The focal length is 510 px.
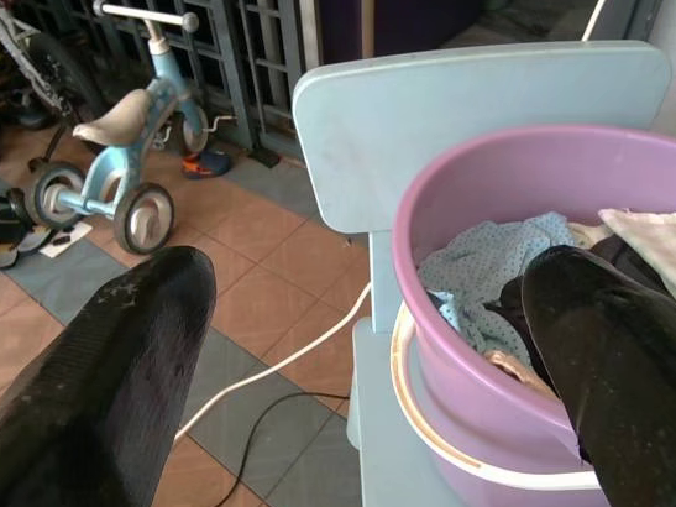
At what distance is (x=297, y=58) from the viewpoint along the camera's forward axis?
46.59 inches

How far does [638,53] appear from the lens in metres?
0.47

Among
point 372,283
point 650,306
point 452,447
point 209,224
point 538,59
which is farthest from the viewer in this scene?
point 209,224

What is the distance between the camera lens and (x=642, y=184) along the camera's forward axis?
1.541ft

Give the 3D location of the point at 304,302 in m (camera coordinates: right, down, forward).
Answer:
(-0.071, 0.105, 1.069)

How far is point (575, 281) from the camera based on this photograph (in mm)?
83

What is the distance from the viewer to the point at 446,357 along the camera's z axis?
0.31 meters

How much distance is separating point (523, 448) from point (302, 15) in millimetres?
1191

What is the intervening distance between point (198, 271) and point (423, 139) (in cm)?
44.2

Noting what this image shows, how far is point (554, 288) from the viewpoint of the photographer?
0.292 ft

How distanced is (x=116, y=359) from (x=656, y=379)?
0.223 ft

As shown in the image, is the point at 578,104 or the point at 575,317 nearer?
the point at 575,317

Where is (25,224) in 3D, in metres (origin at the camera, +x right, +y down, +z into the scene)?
(-0.774, -0.072, 1.223)

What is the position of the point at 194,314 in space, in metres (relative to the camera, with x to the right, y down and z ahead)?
(-0.026, 0.011, 0.091)

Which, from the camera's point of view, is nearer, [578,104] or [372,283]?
[578,104]

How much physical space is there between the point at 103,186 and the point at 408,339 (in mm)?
1008

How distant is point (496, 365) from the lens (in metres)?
0.31

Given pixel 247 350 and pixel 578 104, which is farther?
pixel 247 350

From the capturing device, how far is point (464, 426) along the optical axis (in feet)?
1.11

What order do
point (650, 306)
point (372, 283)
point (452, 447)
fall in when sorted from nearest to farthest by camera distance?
point (650, 306)
point (452, 447)
point (372, 283)

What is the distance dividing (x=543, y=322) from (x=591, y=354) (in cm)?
1.7

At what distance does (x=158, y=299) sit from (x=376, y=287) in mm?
556

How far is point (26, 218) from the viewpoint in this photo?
1.22 metres
